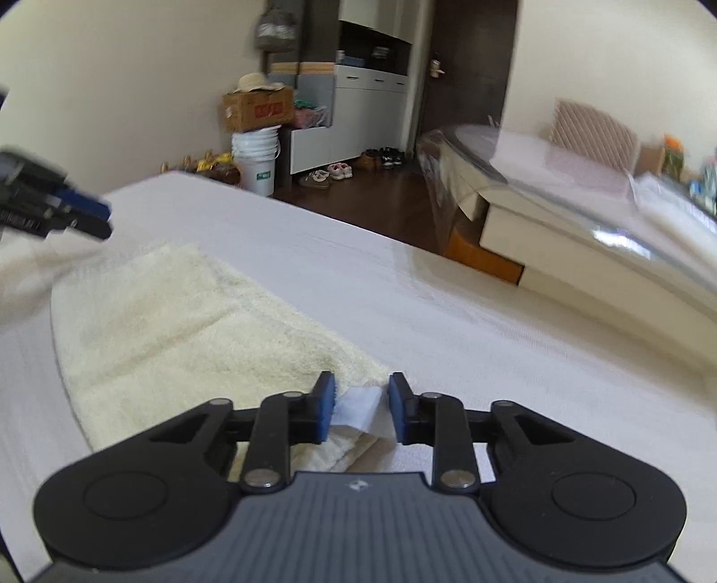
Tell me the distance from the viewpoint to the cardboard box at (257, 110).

It's 1.667 meters away.

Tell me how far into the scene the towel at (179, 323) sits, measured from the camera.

0.201 meters from the camera.

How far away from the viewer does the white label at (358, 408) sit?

The depth is 0.130 meters.

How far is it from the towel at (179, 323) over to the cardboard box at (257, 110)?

Close to 1.929 meters.

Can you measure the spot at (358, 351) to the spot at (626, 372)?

Approximately 0.216 meters.

